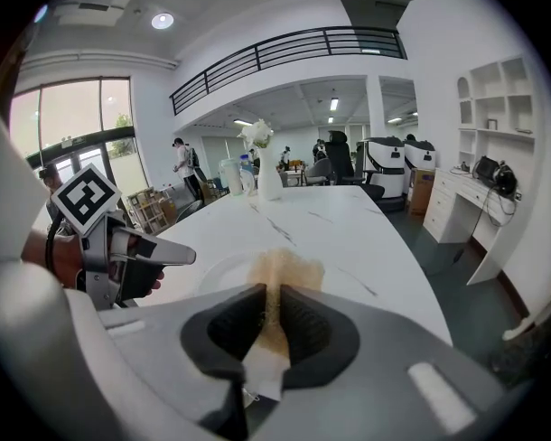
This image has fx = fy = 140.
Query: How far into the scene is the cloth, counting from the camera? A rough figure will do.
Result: I'd estimate 12 cm.
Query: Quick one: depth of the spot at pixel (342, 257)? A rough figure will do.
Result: It's 22 cm away.
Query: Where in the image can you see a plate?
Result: (215, 270)
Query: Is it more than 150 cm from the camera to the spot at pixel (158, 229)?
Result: Yep
